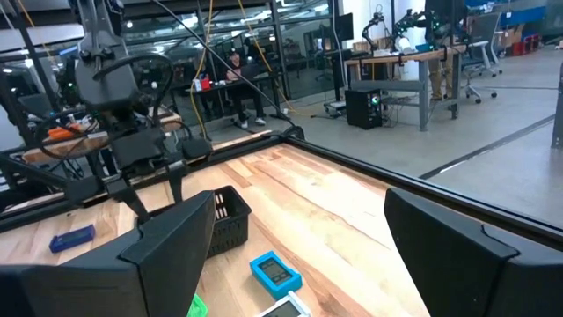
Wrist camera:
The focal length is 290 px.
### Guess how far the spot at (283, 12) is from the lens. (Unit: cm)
438.5 cm

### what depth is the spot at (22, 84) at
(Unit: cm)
270.2 cm

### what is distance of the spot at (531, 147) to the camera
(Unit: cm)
245.7 cm

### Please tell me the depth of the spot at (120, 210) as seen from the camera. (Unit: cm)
59.7 cm

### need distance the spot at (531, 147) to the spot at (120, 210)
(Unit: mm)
3132 mm

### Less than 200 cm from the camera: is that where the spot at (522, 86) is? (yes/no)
No

